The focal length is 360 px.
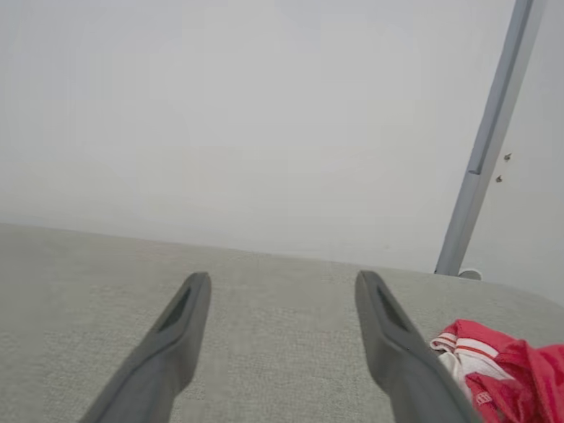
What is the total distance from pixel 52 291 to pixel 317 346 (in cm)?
26.1

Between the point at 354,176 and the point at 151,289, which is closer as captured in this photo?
the point at 151,289

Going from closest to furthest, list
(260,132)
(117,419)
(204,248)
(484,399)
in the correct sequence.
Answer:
(117,419) < (484,399) < (204,248) < (260,132)

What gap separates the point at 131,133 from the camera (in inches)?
22.63

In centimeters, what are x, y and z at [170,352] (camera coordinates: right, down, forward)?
(-2.5, 3.2, 8.0)

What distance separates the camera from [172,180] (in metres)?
0.603

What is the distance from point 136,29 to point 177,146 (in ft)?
0.580

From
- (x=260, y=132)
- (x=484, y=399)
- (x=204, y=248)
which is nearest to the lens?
(x=484, y=399)

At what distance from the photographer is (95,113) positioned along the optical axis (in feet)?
1.853

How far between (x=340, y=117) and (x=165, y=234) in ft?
1.206

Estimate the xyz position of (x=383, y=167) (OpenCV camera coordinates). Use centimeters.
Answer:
(16.1, -7.0, 57.1)

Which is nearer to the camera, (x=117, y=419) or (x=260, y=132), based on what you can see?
(x=117, y=419)

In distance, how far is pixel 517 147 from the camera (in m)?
0.565

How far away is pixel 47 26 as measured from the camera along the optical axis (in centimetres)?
51.5

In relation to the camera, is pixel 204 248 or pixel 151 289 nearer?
pixel 151 289

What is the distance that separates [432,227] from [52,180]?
2.188 feet

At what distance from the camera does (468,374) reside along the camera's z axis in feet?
0.807

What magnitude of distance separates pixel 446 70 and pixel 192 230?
1.562ft

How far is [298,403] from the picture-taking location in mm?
251

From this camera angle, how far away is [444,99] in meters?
0.522

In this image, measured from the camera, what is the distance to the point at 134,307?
328 millimetres

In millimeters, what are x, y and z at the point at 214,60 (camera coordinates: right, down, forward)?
(-99, -221, 521)

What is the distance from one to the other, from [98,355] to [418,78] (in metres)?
0.516
